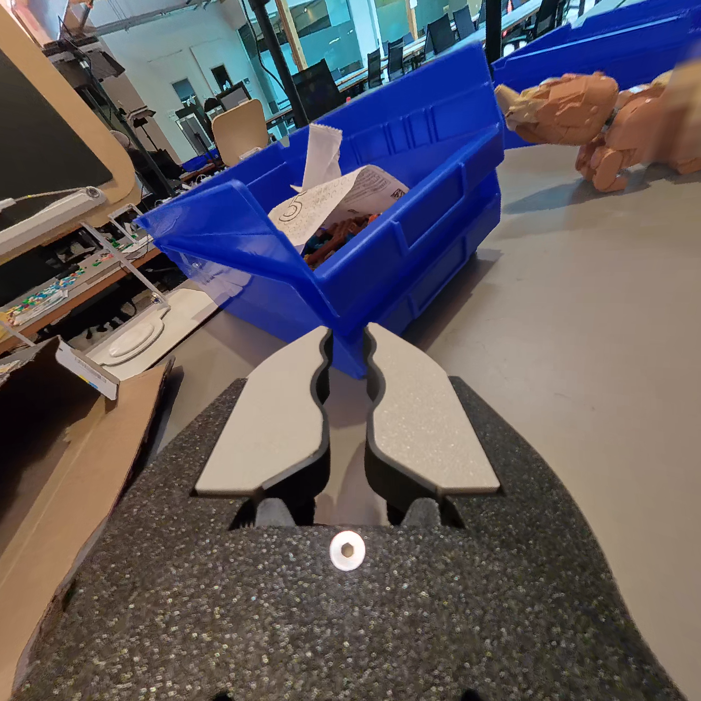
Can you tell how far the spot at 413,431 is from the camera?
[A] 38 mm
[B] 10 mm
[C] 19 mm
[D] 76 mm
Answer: D
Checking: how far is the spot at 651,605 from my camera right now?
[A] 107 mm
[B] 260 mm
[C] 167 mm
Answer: A
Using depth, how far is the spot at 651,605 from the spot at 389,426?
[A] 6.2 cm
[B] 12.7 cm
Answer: B
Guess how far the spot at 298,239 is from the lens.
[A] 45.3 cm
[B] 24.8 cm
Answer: B
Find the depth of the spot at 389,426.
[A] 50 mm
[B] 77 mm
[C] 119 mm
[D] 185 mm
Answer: B
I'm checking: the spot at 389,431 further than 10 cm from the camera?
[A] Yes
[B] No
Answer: B
